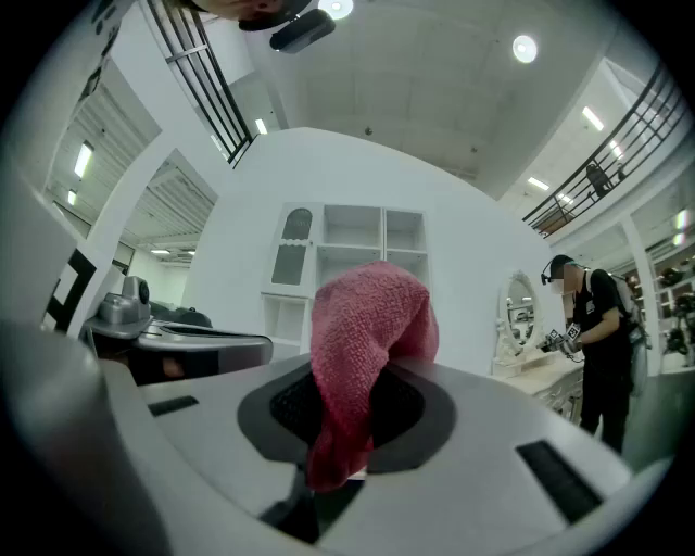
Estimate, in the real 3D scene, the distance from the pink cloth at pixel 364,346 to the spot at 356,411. From the pink cloth at pixel 364,346 to the spot at 356,411 it is 3.3 cm.
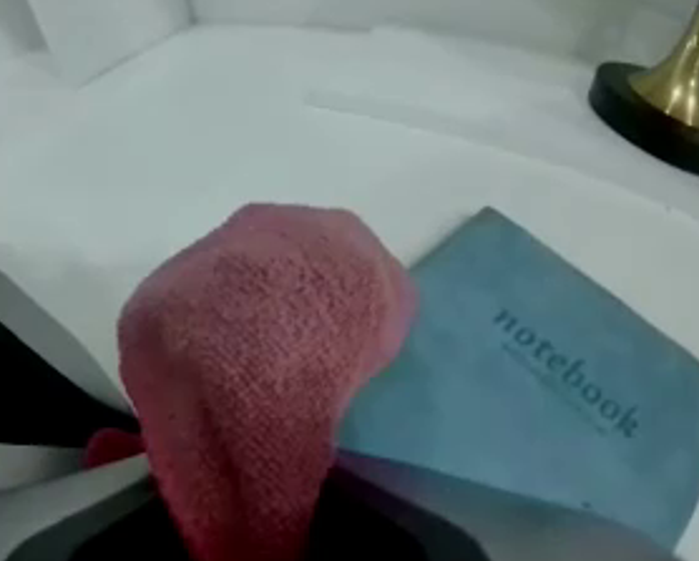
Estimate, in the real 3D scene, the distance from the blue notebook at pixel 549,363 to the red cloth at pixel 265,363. From the blue notebook at pixel 549,363 to the red cloth at pixel 265,363 it is 12.0 cm.
